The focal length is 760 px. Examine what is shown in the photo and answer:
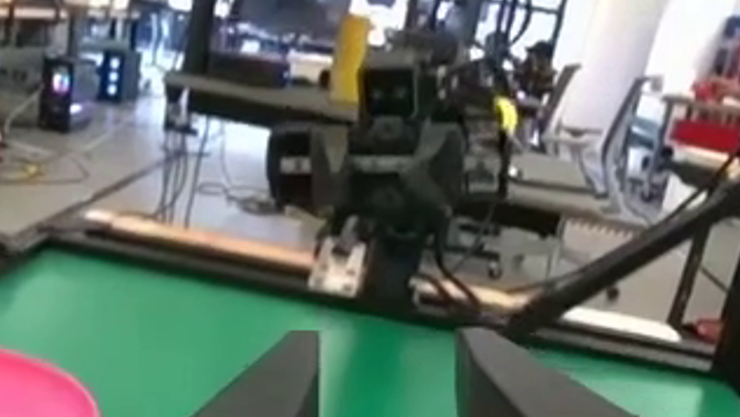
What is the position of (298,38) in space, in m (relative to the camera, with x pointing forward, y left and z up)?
(1.529, 0.146, 0.339)

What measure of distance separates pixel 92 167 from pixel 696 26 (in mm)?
3973

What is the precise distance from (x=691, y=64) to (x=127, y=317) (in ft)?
17.09

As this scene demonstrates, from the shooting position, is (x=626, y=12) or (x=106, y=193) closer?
(x=106, y=193)

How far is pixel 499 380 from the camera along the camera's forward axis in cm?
9.1

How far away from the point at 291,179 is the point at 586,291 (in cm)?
35.5

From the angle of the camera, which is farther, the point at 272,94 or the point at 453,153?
the point at 272,94

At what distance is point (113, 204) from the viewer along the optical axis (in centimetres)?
384.8

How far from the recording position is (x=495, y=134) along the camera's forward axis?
0.58m

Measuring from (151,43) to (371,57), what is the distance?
5648 millimetres

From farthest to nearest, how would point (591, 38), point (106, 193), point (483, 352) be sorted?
point (591, 38) > point (106, 193) > point (483, 352)

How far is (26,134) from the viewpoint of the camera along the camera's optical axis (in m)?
4.83

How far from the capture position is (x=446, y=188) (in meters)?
0.57

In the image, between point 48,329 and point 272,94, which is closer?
point 48,329

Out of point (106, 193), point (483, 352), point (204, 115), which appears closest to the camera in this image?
point (483, 352)

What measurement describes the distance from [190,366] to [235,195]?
3.88 m

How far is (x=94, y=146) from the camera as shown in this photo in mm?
4894

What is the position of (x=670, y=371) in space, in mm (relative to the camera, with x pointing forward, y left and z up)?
(791, -308, -168)

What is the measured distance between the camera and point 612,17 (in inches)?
204.24

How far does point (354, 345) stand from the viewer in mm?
703

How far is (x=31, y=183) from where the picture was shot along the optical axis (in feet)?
12.72

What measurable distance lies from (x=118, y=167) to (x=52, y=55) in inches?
44.98

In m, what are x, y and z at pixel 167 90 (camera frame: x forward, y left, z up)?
(1.348, 0.364, 0.211)
